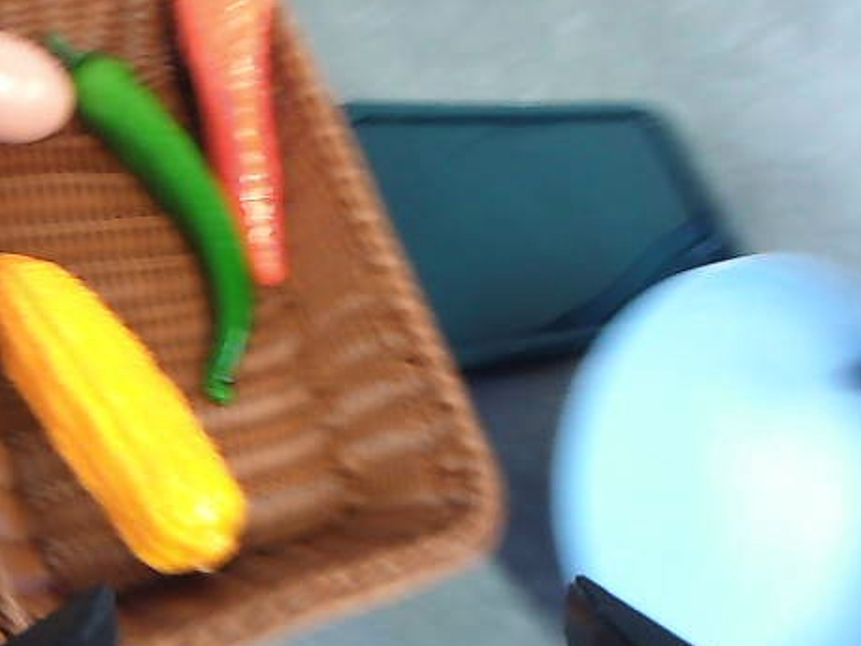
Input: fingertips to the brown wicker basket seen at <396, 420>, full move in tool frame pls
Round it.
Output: 2 cm right, 6 cm down, 23 cm forward.
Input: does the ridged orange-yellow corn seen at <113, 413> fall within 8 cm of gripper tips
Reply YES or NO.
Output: NO.
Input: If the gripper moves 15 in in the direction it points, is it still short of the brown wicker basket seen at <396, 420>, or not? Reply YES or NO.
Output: NO.
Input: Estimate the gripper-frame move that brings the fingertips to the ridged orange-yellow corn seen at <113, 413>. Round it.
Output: 8 cm left, 4 cm down, 17 cm forward.
